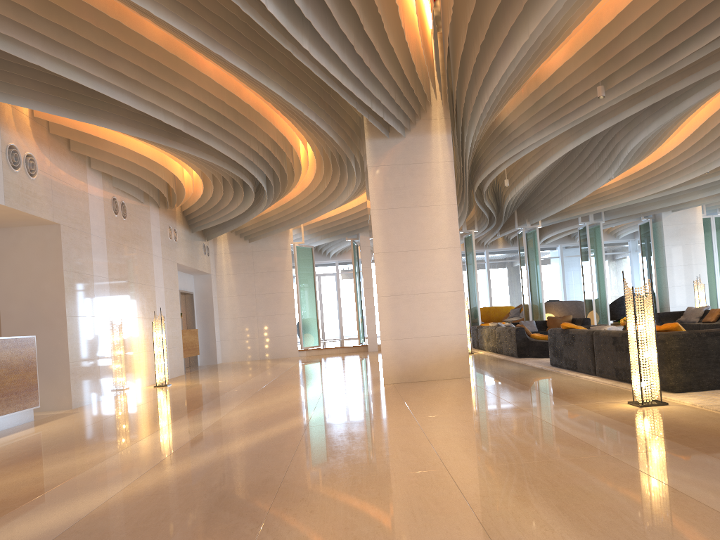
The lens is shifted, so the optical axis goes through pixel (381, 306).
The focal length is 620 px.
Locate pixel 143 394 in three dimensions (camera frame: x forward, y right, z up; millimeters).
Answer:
(10097, -3862, -1438)

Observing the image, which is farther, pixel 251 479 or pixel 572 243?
pixel 572 243

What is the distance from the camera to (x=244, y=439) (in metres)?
5.26

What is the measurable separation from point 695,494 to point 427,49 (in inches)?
261

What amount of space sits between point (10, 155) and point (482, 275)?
2082 cm

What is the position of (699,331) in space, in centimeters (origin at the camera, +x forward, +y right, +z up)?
(595, 303, -24)

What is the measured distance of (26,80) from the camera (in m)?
6.63

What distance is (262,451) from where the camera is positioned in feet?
15.4

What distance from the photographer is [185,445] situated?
5201 millimetres

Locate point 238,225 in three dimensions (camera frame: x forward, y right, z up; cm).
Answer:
(1559, -359, 202)

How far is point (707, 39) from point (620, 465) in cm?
505

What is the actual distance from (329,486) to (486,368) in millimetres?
7005

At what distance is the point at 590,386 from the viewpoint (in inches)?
276

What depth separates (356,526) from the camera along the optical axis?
2821 millimetres

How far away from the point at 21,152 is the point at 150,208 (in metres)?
5.04

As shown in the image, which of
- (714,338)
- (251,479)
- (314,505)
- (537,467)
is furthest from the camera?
(714,338)

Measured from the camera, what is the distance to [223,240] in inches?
733

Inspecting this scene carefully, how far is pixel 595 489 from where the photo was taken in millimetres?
3102

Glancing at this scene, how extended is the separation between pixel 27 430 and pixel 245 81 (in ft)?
15.2

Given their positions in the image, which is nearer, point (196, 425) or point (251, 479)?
point (251, 479)

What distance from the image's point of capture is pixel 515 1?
5.69 m

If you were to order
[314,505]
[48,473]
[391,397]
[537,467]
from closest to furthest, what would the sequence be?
1. [314,505]
2. [537,467]
3. [48,473]
4. [391,397]
